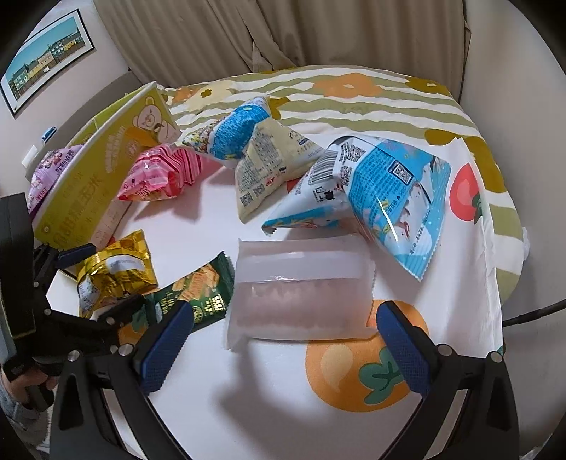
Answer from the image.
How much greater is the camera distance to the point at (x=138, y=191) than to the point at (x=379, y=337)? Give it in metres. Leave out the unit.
0.075

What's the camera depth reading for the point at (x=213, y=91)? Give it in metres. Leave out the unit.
0.853

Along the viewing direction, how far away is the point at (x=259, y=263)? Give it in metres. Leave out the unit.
0.137

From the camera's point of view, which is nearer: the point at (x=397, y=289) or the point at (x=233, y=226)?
point at (x=397, y=289)

